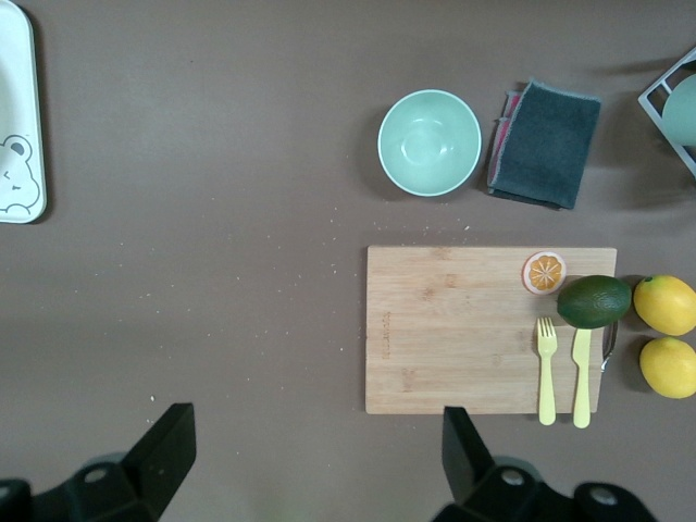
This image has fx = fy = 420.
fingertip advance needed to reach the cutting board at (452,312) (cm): 39.4
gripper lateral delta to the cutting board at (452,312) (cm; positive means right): 15.1
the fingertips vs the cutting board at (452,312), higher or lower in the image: lower
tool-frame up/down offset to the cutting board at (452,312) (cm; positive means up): -5.3
